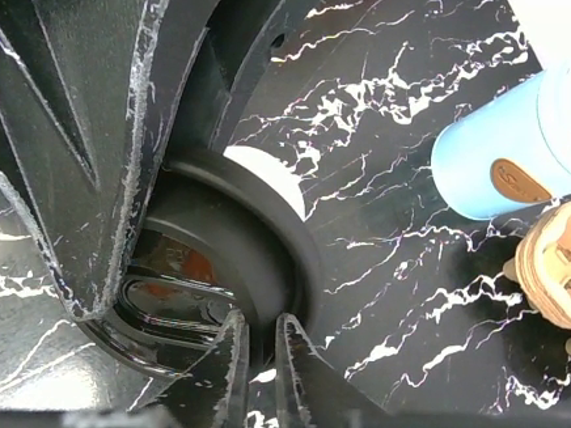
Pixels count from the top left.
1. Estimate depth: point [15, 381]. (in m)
Depth: 0.358 m.
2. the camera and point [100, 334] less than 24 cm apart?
yes
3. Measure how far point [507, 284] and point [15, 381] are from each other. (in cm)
It's about 45.8 cm.
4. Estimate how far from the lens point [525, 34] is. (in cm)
I'd say 60.7 cm.
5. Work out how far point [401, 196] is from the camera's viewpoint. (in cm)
Close to 50.4 cm.
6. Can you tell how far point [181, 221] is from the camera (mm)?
About 125 mm from the camera.
